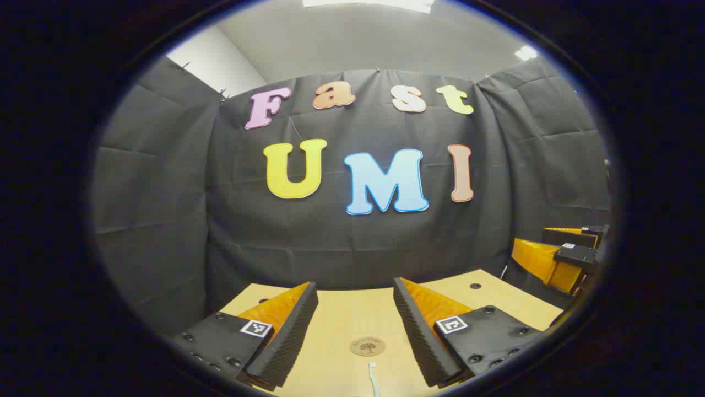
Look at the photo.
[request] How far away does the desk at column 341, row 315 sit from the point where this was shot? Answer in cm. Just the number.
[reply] 45.4
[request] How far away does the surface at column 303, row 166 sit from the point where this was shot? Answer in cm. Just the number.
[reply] 68.9
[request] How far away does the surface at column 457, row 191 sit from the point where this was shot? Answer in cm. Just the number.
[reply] 65.1
